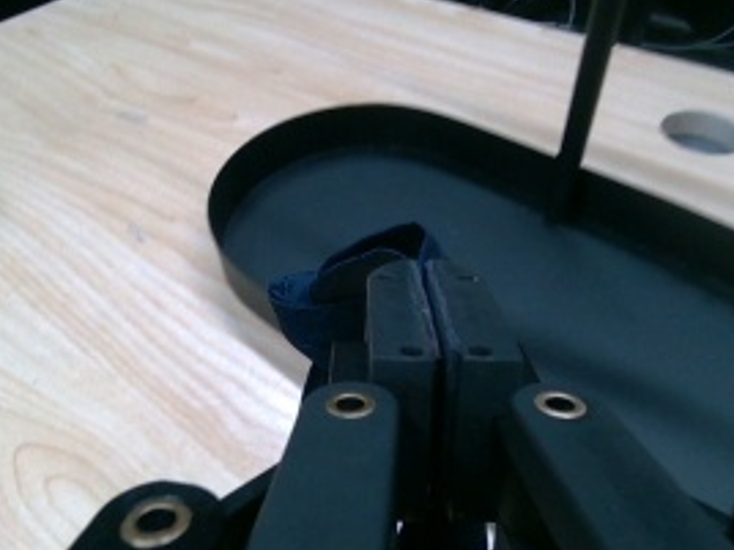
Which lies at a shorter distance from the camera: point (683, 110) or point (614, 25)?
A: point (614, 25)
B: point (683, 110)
A

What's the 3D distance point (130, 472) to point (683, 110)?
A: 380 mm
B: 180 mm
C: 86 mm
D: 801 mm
A

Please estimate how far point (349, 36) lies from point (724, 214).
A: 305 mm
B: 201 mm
A

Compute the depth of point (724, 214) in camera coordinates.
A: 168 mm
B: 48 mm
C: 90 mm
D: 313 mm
D

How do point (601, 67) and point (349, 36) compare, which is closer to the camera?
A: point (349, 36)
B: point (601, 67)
B

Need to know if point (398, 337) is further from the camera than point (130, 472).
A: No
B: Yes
A

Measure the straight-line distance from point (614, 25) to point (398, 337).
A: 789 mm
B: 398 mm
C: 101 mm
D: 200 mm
D

